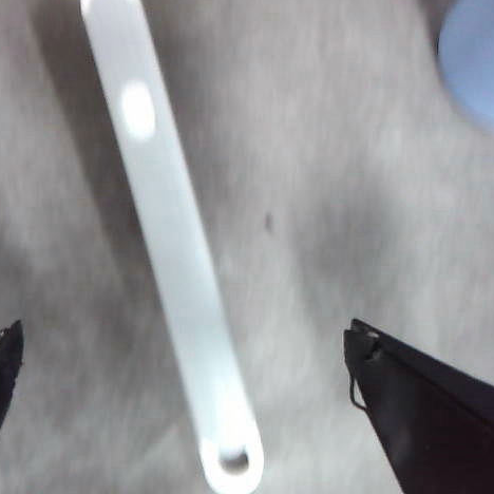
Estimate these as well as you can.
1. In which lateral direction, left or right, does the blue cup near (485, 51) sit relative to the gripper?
right
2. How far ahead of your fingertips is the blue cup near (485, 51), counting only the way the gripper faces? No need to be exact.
About 4cm.
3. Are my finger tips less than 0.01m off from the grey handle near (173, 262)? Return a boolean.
false
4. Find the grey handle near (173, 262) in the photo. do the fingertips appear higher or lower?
Lower.
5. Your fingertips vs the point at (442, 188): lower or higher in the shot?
Lower.
